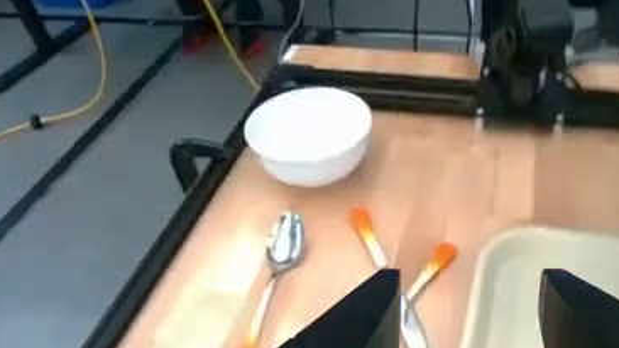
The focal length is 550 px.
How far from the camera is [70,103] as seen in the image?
2659 millimetres

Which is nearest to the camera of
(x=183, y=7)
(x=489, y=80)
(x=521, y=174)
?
(x=521, y=174)

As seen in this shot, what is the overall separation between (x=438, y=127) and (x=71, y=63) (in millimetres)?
2628

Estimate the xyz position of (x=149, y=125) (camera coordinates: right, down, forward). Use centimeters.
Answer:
(-64.5, -19.6, 242.6)

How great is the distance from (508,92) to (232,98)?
74.54 inches

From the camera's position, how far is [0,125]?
259.6cm

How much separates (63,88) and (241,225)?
94.61 inches

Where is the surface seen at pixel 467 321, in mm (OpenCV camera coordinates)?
(147, 138, 490)

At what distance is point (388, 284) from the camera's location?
0.10 m

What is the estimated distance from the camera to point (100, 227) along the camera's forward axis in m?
2.00

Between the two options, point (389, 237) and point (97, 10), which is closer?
point (389, 237)

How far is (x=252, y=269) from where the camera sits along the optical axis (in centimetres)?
60.0

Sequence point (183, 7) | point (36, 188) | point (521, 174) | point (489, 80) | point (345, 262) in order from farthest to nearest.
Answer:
point (183, 7)
point (36, 188)
point (489, 80)
point (521, 174)
point (345, 262)

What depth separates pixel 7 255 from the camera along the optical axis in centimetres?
195.9

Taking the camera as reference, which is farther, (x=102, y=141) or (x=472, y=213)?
(x=102, y=141)

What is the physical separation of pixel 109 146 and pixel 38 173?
0.874 ft

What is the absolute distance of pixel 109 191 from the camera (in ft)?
7.01

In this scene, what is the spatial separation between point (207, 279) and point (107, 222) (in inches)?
59.79

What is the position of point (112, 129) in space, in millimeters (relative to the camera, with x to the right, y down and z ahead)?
(-799, -182, 2454)

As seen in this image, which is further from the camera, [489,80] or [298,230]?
[489,80]

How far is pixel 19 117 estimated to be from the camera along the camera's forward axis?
103.37 inches

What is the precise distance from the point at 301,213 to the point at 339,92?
0.528ft

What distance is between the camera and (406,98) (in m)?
0.79
